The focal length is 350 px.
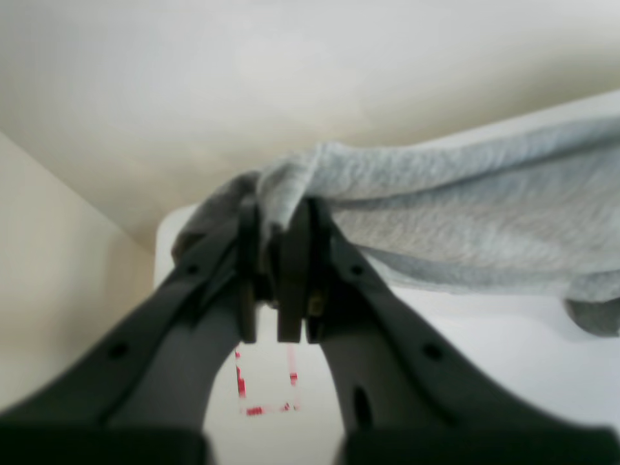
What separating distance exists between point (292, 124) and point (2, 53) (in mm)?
407

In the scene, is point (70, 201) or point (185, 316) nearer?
point (185, 316)

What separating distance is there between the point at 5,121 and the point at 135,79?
0.230 m

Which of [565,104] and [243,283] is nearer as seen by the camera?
[243,283]

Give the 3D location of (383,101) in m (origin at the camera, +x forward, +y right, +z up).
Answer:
(0.556, 0.112, 0.203)

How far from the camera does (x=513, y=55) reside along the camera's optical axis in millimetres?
515

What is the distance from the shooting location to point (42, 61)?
0.439 metres

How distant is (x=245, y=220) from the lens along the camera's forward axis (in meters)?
0.100

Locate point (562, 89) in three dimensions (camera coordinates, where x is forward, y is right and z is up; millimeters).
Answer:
(575, 388, 221)

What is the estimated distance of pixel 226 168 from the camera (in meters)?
0.638

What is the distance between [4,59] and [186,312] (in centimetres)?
57.7

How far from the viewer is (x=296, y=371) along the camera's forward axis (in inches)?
18.59

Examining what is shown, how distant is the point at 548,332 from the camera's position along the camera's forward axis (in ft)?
1.439

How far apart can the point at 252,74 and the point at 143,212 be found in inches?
15.54

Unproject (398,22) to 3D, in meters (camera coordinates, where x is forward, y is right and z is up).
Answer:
(0.458, 0.111, 0.266)

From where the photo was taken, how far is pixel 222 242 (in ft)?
0.311

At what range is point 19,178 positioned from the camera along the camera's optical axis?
0.531 m

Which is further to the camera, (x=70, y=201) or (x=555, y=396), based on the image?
(x=70, y=201)

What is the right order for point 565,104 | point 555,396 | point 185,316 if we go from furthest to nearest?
1. point 565,104
2. point 555,396
3. point 185,316

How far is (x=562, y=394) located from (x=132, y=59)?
0.660m

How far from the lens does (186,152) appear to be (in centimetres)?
59.6

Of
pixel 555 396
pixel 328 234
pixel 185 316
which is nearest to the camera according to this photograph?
pixel 185 316

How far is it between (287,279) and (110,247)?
73.4cm
